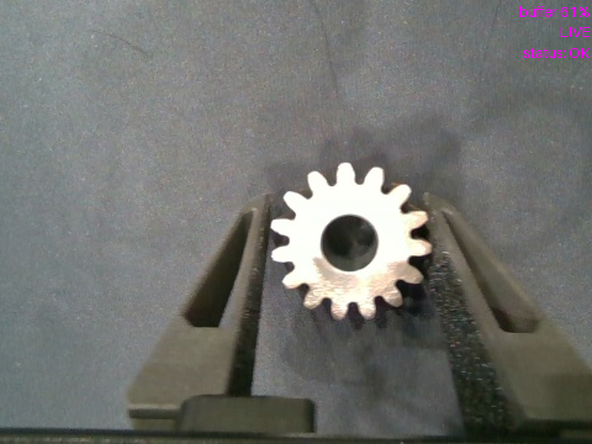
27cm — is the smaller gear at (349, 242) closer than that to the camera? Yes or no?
yes
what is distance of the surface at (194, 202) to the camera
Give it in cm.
13.8
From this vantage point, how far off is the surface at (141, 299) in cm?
14.5
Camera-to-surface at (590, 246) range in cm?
12.3
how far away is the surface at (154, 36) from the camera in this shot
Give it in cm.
13.3
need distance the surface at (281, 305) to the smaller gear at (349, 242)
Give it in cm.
3.3
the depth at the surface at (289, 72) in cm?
12.8
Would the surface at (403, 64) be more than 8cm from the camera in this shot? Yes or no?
yes
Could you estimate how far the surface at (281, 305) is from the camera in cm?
13.8
